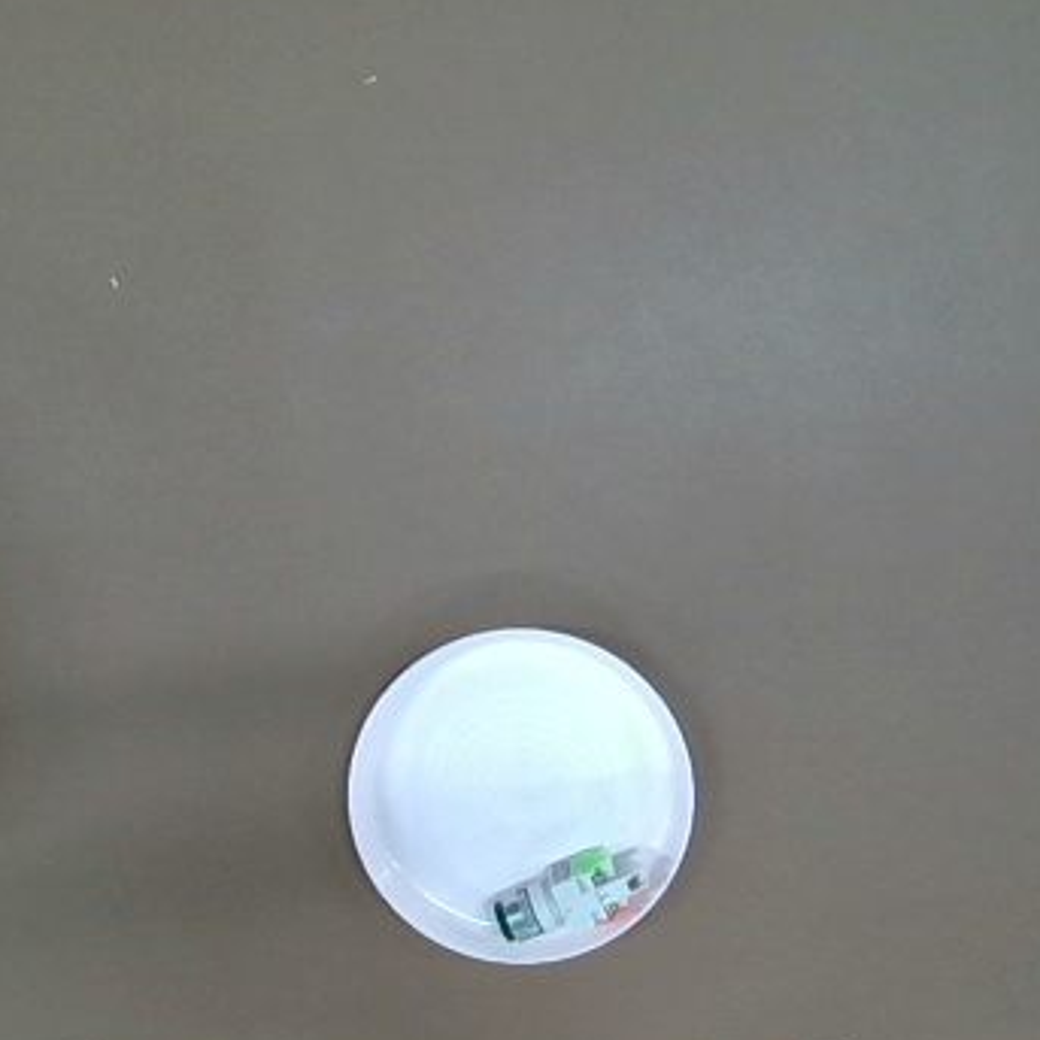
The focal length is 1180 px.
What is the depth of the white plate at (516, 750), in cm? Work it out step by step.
True size ~ 18.3 cm
Edges: (350, 795), (692, 795)
Apparent size = 692 - 350 = 342 px
Distance = focal length * true size / apparent size = 1180 * 18.3 / 342 = 63.1 cm
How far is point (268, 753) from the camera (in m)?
0.64
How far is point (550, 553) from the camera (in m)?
0.62
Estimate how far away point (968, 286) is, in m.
0.60
